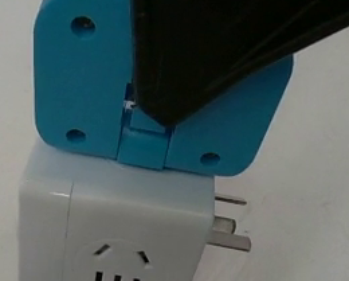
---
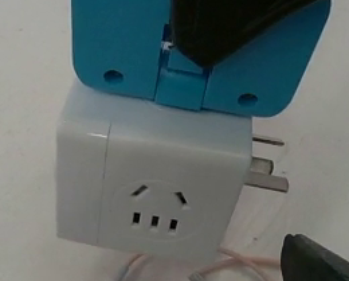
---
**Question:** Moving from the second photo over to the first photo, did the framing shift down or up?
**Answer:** Up.

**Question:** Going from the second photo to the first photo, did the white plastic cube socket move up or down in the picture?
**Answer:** Down.

